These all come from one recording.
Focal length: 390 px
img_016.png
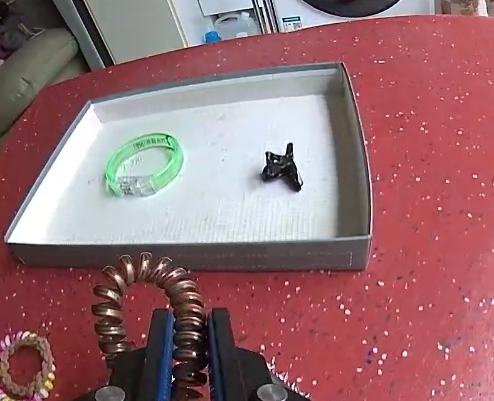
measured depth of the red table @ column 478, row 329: 19.9 cm
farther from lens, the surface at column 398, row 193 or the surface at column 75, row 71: The surface at column 75, row 71
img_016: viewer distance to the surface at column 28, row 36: 105.4 cm
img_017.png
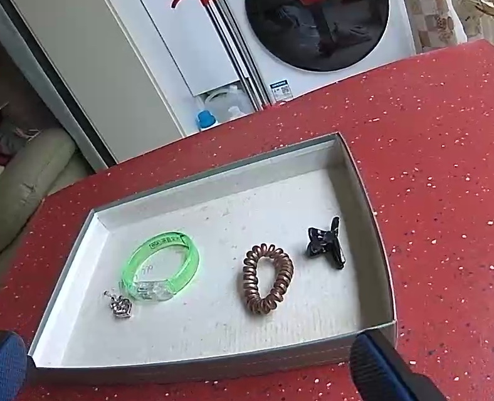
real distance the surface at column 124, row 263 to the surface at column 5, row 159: 96.0 cm
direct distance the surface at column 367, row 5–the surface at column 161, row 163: 104.8 cm
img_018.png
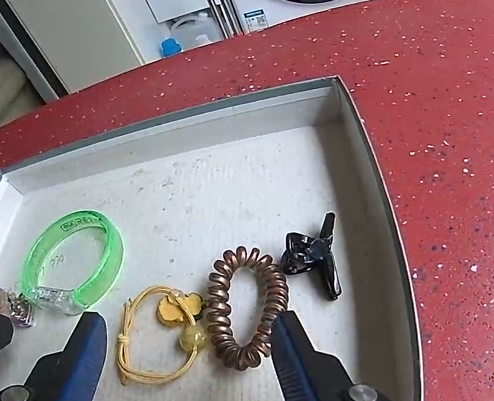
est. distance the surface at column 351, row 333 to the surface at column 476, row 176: 12.3 cm
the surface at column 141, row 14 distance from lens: 111.1 cm
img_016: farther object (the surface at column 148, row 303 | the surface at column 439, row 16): The surface at column 439, row 16
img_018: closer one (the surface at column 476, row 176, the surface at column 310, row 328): The surface at column 310, row 328
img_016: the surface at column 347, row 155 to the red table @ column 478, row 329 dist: 17.5 cm
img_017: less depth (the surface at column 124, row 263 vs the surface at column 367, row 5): The surface at column 124, row 263
